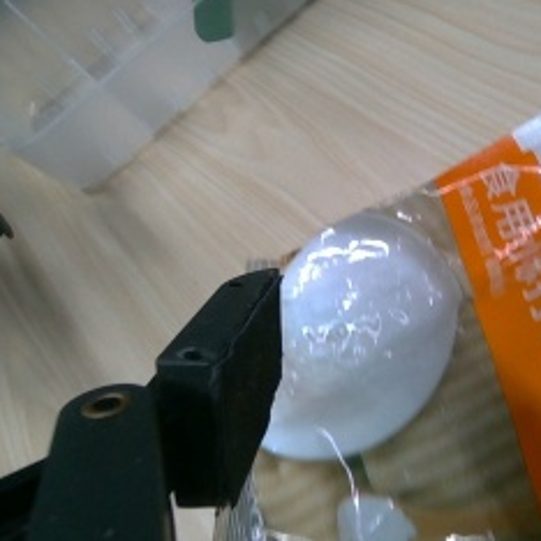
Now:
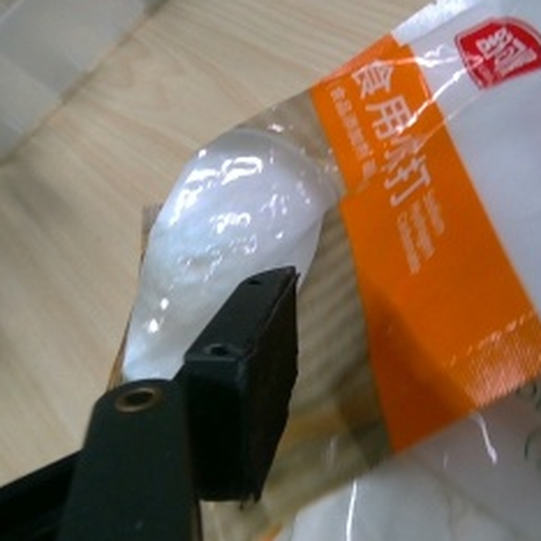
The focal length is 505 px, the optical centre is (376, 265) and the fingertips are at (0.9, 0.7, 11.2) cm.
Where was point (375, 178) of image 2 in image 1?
[511, 286]
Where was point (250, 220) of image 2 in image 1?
[375, 301]
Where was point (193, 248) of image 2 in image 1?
[318, 321]
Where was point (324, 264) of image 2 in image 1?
[463, 363]
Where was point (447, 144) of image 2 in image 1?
out of view
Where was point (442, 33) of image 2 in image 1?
out of view
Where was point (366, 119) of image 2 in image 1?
[490, 217]
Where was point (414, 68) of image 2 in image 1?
[538, 175]
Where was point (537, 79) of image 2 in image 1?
out of view
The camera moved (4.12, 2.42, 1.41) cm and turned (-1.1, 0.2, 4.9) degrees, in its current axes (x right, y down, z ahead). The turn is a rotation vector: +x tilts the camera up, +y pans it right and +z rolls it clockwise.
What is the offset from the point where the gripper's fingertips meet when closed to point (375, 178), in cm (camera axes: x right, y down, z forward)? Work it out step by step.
Match in image 1: (511, 286)
Lens distortion: small
Without the rotation = (511, 286) rotated by (1.1, -0.2, -4.9) degrees = (510, 265)
Shift in x = 510 - 375 = 135 px
Pixels from centre = 510 - 376 = 134 px
Depth = (focal length * move right - pixels from centre * move ahead) / shift = (505 * 4.12 - 134 * 1.41) / 135 = (2080.6 - 188.94) / 135 = 1891.66 / 135 = 14.0 cm
Right of the camera = (x - centre x) * depth / focal length = (375 - 376) * 14.0 / 505 = 0.0 cm
Down from the camera = (y - centre y) * depth / focal length = (178 - 265) * 14.0 / 505 = -2.4 cm
Offset = (right, down, depth) - fingertips = (0.0, -2.4, 14.0) - (0.9, 0.7, 11.2) = (-0.9, -3.1, 2.8) cm
Between the fingers? no
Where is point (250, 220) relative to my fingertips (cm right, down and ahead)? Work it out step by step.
Match in image 1: (375, 301)
Lens distortion: small
Without the rotation = (375, 301) rotated by (1.1, -0.2, -4.9) degrees = (376, 291)
Shift in x = 376 - 250 = 126 px
Pixels from centre = 376 - 376 = 0 px
Depth = (focal length * move right - pixels from centre * move ahead) / shift = (505 * 4.12 - 0 * 1.41) / 126 = (2080.6 - 0) / 126 = 2080.6 / 126 = 16.5 cm
Right of the camera = (x - centre x) * depth / focal length = (250 - 376) * 16.5 / 505 = -4.1 cm
Down from the camera = (y - centre y) * depth / focal length = (220 - 265) * 16.5 / 505 = -1.5 cm
Offset = (right, down, depth) - fingertips = (-4.1, -1.5, 16.5) - (0.9, 0.7, 11.2) = (-5.0, -2.2, 5.3) cm
Between the fingers? no
